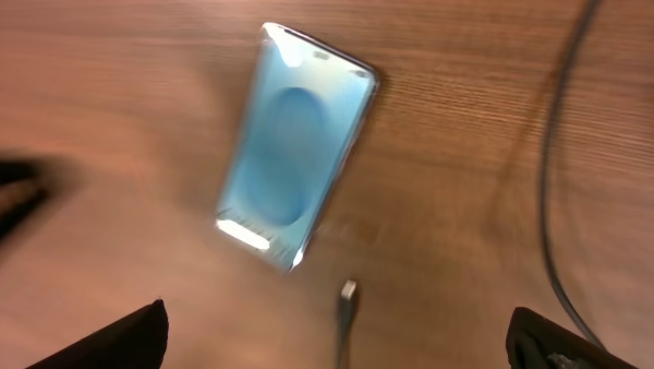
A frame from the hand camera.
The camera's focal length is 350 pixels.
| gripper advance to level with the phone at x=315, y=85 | 0.138m |
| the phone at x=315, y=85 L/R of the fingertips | left |
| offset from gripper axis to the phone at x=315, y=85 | left 0.013m, up 0.043m |
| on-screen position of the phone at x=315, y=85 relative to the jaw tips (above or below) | above |
